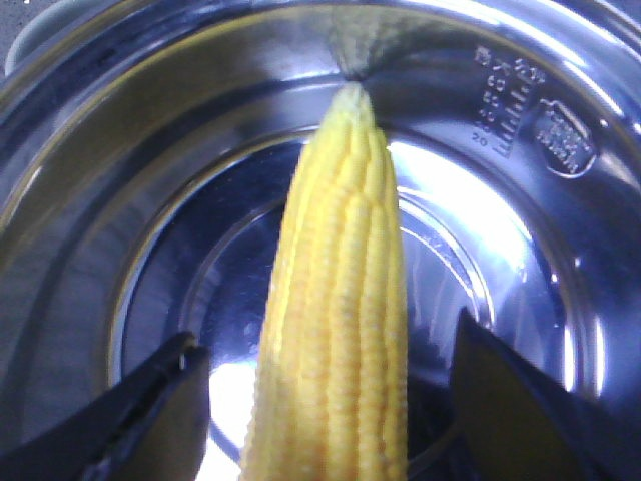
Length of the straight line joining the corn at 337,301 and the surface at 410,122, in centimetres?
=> Around 11.9 centimetres, point to point.
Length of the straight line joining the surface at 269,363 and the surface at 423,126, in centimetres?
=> Around 13.3 centimetres, point to point.
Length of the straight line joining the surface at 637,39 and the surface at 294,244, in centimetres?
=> Around 11.4 centimetres, point to point.
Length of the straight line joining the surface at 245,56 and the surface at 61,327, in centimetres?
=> Around 12.5 centimetres, point to point.
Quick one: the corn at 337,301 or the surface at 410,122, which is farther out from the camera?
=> I think the surface at 410,122.
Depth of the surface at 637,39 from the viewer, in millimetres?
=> Somewhere near 142 millimetres.
